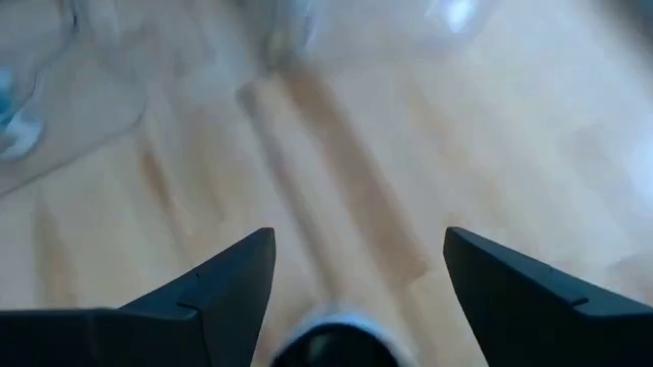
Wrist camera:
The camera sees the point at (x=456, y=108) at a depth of 12 inches.
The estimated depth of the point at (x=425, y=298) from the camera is 11 inches.
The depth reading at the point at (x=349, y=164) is 12 inches.
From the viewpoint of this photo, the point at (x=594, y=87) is 13 inches away.
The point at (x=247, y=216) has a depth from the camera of 11 inches.
